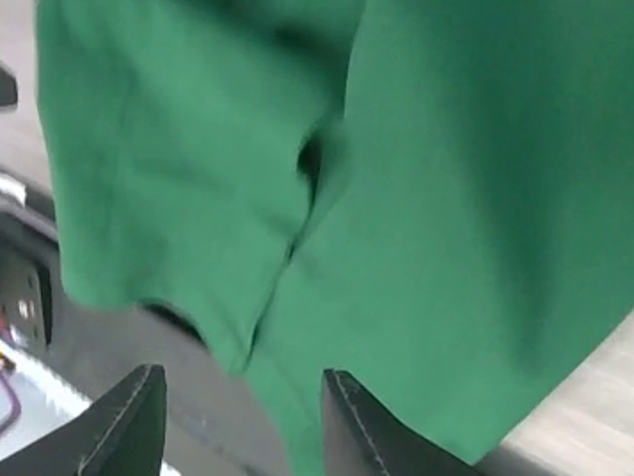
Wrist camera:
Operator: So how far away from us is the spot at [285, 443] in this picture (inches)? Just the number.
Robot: 12.5
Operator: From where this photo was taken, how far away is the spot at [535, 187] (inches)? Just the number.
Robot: 8.1
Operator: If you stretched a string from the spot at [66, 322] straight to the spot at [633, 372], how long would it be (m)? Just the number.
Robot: 0.338
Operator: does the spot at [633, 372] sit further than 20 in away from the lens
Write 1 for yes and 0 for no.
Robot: 0
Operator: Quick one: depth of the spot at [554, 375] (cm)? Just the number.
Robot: 22.6
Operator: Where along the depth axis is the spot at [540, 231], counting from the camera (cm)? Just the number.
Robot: 20.9
